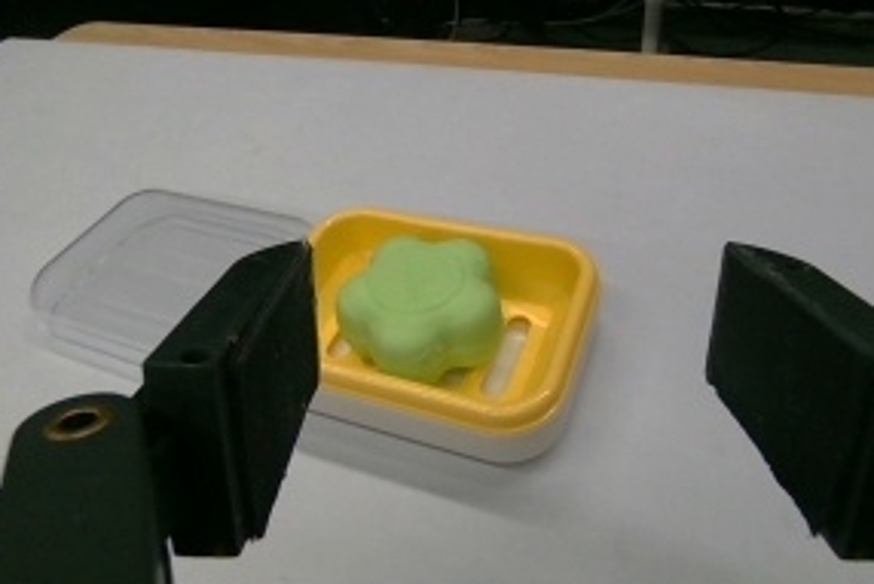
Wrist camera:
If you measured straight from the green flower-shaped soap at pixel x=420, y=316 to the yellow plastic soap dish at pixel x=493, y=414 with a ruler, what would you get? Answer: ~2 inches
Am I right that the green flower-shaped soap is wider than 4 inches? (yes/no) Answer: No
